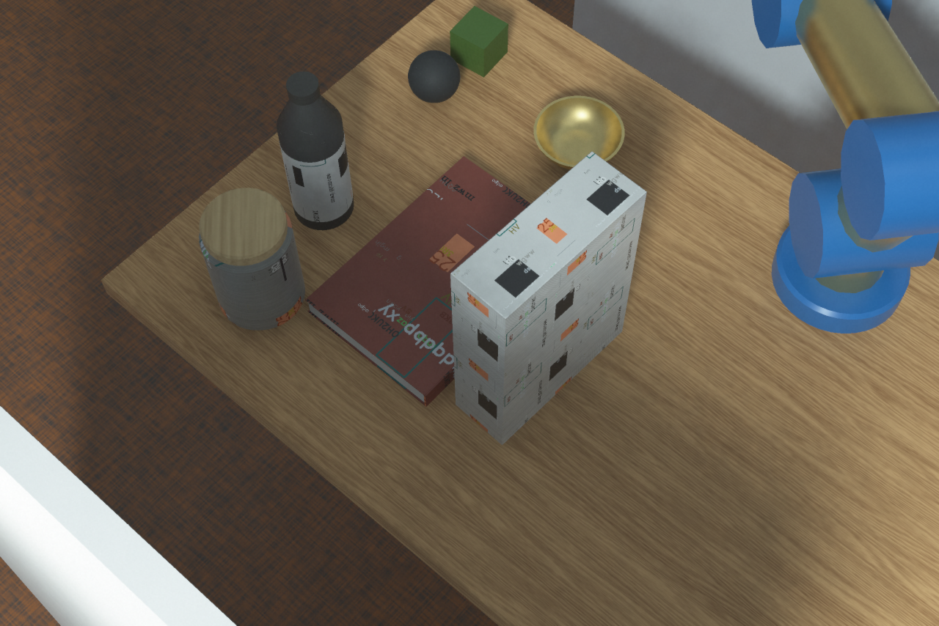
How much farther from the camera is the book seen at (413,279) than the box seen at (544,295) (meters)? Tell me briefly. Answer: Close to 0.24m.
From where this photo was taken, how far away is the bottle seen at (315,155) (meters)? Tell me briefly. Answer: Close to 1.28m.
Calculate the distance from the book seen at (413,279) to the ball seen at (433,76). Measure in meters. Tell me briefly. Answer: Close to 0.24m.
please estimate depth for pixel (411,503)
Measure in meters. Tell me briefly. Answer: Depth: 1.24m.
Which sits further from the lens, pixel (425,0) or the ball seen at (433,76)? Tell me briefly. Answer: Pixel (425,0), it's more distant.
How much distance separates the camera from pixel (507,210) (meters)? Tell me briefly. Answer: Pixel (507,210) sits about 1.37m away.
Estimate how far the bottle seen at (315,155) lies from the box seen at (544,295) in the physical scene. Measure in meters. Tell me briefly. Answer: They're about 0.31m apart.
